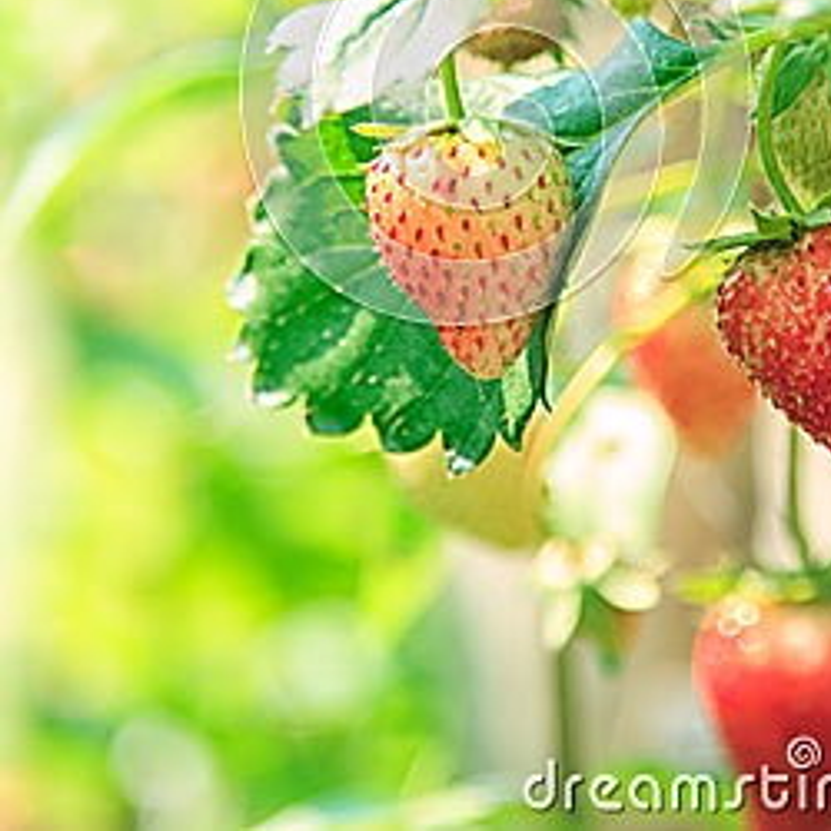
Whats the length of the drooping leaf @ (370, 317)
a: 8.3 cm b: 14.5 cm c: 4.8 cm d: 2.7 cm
a
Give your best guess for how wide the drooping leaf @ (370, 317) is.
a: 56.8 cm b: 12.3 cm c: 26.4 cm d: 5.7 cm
d
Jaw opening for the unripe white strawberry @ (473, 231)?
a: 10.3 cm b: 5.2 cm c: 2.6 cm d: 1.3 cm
c
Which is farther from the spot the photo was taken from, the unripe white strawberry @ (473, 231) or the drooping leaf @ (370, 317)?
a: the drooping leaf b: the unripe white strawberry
a
